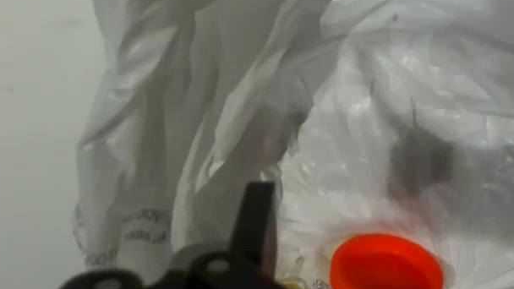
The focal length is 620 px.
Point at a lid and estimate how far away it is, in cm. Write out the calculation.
Location: (386, 276)
Edge pixels: (329, 274), (443, 282)
Size in pixels = √((443 − 329)² + (282 − 274)²) = 114 px
Physical size ≈ 5.1 cm
Distance = focal length × physical size ÷ size in pixels = 620 × 5.1 ÷ 114 = 27.7 cm
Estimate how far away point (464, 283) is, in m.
0.300
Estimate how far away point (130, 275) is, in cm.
11.1
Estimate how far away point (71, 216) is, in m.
0.328
